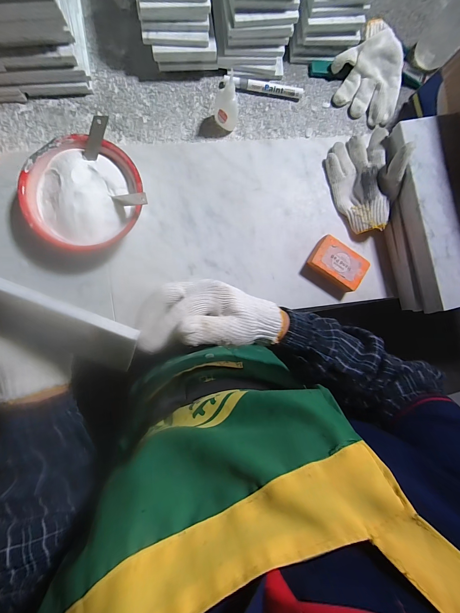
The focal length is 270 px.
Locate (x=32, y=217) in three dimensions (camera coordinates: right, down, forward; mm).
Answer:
(-284, -129, 386)

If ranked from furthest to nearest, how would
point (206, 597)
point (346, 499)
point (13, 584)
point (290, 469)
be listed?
1. point (13, 584)
2. point (290, 469)
3. point (346, 499)
4. point (206, 597)

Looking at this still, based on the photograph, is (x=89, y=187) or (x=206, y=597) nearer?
(x=206, y=597)

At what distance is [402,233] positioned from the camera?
1.517 ft

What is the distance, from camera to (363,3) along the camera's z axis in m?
0.436

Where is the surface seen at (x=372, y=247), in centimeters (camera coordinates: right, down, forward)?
(26.3, -10.9, 49.5)

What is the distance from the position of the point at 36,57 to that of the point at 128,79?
13.1 centimetres

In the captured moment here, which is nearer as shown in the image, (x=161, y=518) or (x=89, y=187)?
(x=161, y=518)

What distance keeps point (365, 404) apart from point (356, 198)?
35.3 centimetres

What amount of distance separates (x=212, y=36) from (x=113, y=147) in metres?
0.250

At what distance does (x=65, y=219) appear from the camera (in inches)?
15.37

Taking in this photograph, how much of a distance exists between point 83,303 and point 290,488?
0.397 metres

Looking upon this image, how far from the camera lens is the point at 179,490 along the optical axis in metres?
0.206

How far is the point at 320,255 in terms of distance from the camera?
1.482ft

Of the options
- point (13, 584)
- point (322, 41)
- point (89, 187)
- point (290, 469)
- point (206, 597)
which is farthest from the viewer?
point (322, 41)

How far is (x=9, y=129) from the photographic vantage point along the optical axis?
0.435m

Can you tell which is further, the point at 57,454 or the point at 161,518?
the point at 57,454

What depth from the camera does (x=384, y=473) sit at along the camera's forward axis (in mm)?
176

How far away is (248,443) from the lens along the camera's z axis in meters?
0.215

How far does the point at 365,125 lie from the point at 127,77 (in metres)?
0.437

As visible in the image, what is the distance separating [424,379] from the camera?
0.941ft

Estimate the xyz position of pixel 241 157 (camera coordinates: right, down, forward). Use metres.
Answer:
(0.021, -0.261, 0.470)

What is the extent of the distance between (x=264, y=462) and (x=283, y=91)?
0.577m
